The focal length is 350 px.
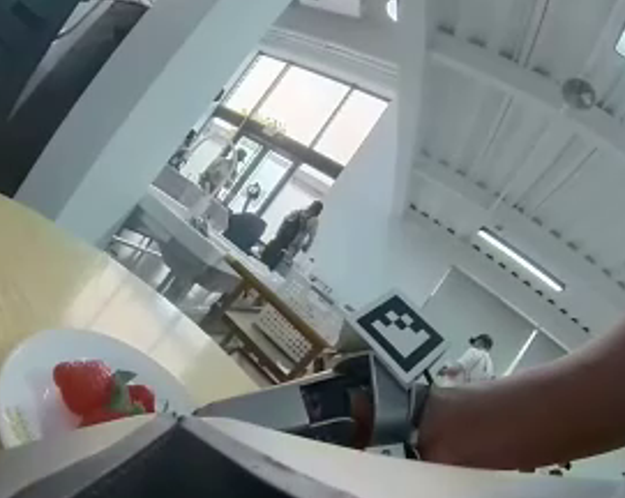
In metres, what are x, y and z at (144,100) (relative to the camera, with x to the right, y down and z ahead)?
(-0.360, -0.343, 0.676)

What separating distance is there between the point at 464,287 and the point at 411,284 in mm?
836

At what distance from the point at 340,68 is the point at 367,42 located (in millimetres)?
580

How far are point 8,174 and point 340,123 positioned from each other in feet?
16.040

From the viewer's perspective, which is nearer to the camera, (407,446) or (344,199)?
(407,446)

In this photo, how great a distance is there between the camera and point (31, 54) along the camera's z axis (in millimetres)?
625

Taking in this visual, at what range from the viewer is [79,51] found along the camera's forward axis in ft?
2.998

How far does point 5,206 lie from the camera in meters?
0.284

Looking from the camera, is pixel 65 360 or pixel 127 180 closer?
pixel 65 360

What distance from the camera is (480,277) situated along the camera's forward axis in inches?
199.64

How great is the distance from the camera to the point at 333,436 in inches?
8.64

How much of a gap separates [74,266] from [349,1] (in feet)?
19.439

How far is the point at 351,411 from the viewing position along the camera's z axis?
0.741 ft

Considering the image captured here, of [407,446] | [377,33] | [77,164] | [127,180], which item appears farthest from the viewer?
[377,33]

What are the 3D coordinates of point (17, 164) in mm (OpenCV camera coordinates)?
(-952, -288, 845)

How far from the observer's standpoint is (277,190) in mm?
5273

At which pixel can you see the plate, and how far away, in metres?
[44,381], 0.153 metres

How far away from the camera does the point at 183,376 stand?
0.305 meters
